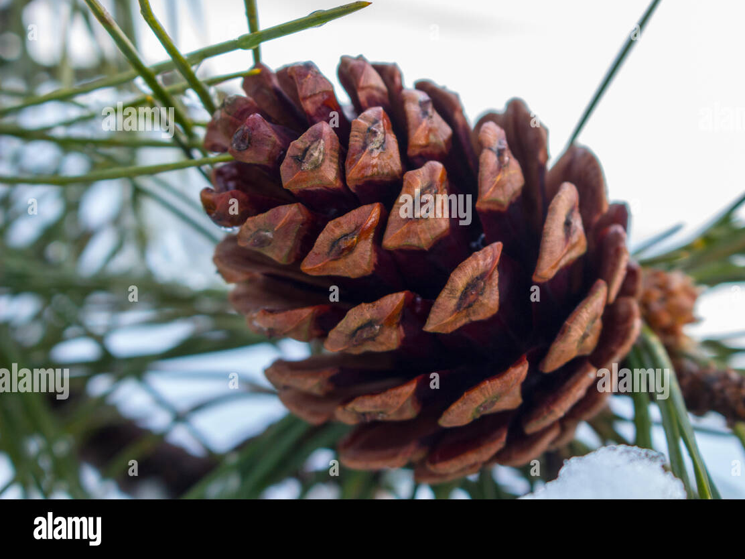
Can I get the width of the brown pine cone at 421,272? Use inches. 2.5 inches.
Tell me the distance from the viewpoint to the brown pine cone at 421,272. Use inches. 4.2 inches.
